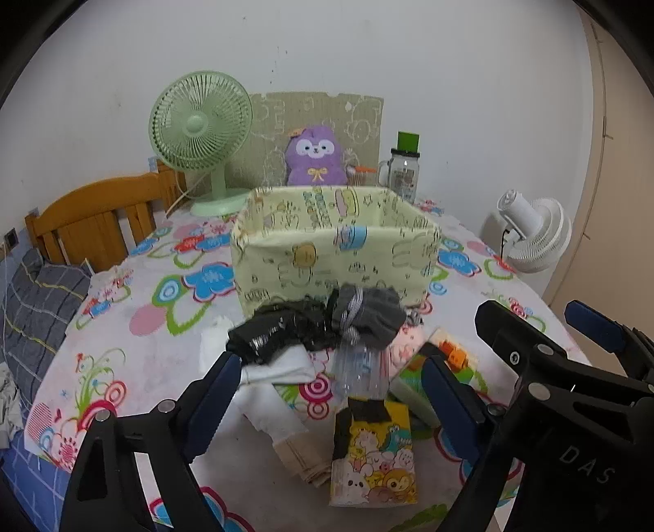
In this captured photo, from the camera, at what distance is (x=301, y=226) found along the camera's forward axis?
35.0cm

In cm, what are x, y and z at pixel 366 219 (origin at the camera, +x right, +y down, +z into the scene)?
(5.4, -9.7, 35.9)

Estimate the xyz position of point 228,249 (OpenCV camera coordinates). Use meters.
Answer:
(-0.164, -0.059, 0.383)

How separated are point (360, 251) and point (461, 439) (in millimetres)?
178

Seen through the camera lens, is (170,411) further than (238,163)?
No

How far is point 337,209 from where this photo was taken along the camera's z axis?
1.133 ft

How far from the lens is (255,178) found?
64.1 centimetres

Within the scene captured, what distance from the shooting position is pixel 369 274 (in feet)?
0.784

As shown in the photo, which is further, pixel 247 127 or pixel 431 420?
pixel 247 127

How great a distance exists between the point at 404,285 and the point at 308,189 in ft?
0.602

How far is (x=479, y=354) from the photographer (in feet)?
0.728

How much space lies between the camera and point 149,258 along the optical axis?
1.154ft

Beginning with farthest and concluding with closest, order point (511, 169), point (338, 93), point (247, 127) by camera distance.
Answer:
point (511, 169) > point (338, 93) > point (247, 127)

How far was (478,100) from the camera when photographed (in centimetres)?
52.5

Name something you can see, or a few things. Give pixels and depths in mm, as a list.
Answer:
- green fan (200, 135): 362 mm
- open fabric bin (327, 242): 210 mm

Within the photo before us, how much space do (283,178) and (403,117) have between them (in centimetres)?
38.7

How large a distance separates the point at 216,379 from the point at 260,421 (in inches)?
3.21

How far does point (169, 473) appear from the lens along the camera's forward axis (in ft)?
0.134
